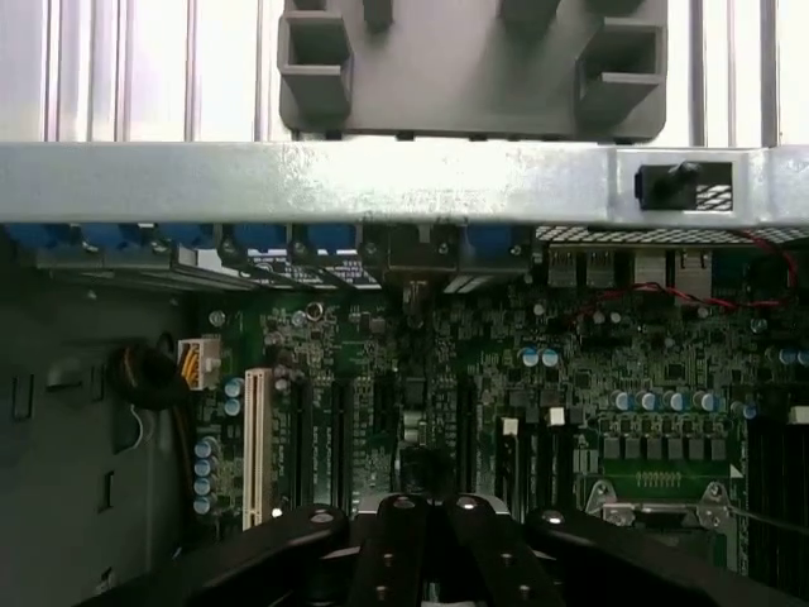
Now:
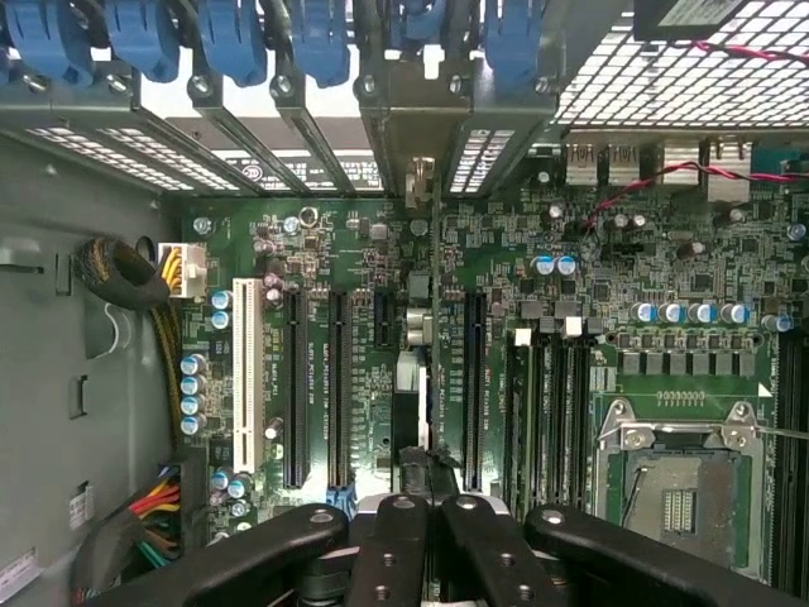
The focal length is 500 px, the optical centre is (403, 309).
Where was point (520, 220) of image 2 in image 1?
[507, 315]
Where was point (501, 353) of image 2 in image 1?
[491, 437]
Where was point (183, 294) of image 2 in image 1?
[200, 386]
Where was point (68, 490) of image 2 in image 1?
[93, 577]
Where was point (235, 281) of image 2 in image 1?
[247, 373]
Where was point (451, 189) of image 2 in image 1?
[445, 291]
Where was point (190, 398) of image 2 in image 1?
[202, 480]
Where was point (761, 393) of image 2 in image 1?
[733, 474]
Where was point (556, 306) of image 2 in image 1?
[541, 394]
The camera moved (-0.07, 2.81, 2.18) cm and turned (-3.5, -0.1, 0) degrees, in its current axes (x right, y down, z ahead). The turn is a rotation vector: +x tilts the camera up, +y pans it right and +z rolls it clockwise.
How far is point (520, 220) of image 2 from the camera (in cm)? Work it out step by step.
In image 1: (507, 315)
Lens distortion: small
With the camera's turn undone = (507, 315) rotated by (3.5, 0.1, 0) degrees = (508, 284)
Disparity in y = 284 - 220 = 64 px
Pixels from centre = 284 - 309 = -25 px
Depth = (focal length * move down - pixels from centre * move ahead) / disparity = (500 * 2.81 - (-25) * 2.18) / 64 = (1405 - (-54.5)) / 64 = 1459.5 / 64 = 22.8 cm
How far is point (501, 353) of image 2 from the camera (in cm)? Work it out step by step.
In image 1: (491, 437)
Lens distortion: small
With the camera's turn undone = (491, 437) rotated by (3.5, 0.1, 0) degrees = (491, 405)
Disparity in y = 405 - 353 = 52 px
Pixels from centre = 405 - 309 = 96 px
Depth = (focal length * move down - pixels from centre * move ahead) / disparity = (500 * 2.81 - 96 * 2.18) / 52 = (1405 - 209.28) / 52 = 1195.72 / 52 = 23.0 cm
